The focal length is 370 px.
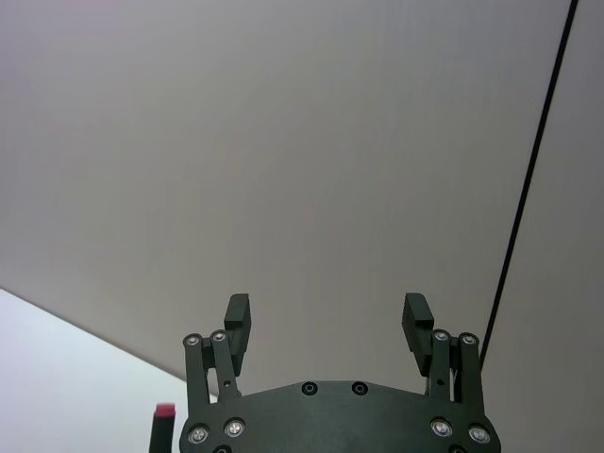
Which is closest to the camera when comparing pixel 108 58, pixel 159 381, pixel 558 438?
pixel 558 438

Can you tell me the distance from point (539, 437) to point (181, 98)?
1.521 feet

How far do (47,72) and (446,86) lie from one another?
19.56 inches

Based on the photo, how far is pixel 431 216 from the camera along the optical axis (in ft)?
1.02

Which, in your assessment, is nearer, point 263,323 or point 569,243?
point 569,243

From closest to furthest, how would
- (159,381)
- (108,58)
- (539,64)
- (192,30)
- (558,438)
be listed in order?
(539,64) < (558,438) < (192,30) < (108,58) < (159,381)

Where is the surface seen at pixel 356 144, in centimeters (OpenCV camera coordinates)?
(4.6, -7.2, 32.7)

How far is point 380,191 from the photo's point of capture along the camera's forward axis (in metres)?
0.33

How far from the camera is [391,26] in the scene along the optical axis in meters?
0.29

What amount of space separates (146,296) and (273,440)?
43.9cm

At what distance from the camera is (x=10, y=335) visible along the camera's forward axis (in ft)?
1.73

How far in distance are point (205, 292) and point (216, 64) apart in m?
0.25

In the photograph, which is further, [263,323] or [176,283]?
[176,283]

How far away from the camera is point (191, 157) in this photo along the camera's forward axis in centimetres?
41.0

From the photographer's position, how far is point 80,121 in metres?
0.47

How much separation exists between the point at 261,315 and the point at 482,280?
0.23 m

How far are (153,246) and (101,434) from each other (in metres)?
0.21

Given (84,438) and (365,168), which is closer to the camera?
(365,168)

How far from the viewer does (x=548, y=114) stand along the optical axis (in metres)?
0.26

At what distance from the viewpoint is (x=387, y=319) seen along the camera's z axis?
34.7cm

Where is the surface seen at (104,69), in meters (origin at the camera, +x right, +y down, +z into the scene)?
(-0.238, -0.188, 0.438)

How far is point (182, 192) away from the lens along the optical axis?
16.76 inches

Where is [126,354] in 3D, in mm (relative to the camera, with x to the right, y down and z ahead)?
(-249, 180, 518)
